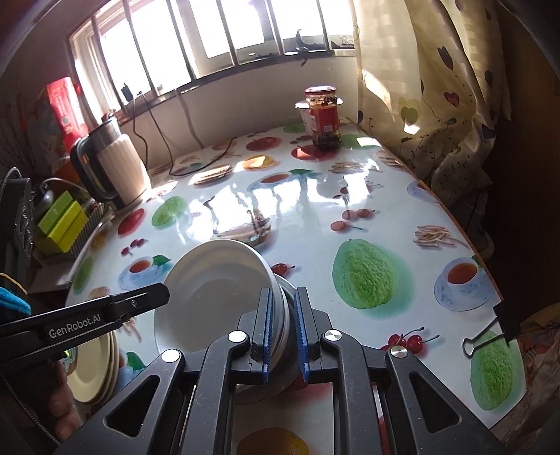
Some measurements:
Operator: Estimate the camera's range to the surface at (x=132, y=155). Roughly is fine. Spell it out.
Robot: four hundred twenty-five millimetres
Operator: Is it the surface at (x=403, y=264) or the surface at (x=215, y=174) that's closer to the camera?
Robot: the surface at (x=403, y=264)
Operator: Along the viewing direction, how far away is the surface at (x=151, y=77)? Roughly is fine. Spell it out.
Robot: four hundred fifty-three millimetres
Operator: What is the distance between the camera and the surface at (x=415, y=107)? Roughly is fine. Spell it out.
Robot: three hundred sixty-seven millimetres
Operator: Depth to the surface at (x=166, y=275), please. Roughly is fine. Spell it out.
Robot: two hundred eighty-one millimetres
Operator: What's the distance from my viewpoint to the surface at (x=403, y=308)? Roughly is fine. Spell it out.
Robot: one hundred eighty-four millimetres
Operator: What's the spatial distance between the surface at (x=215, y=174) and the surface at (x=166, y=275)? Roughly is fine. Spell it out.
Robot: two hundred sixty-five millimetres
